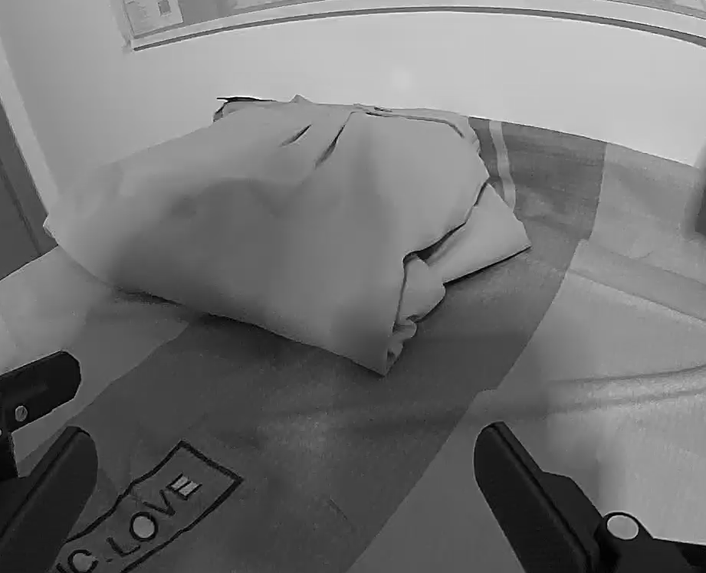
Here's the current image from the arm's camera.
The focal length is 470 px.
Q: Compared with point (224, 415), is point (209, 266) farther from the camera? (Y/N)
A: Y
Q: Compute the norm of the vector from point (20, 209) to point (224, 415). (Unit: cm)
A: 128.8 cm
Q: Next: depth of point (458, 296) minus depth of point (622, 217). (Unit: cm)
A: -4.0 cm
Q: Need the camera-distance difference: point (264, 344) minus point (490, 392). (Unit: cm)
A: 4.0 cm
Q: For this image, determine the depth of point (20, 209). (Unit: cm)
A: 110.5 cm
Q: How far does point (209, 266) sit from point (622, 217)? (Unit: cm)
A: 28.2 cm
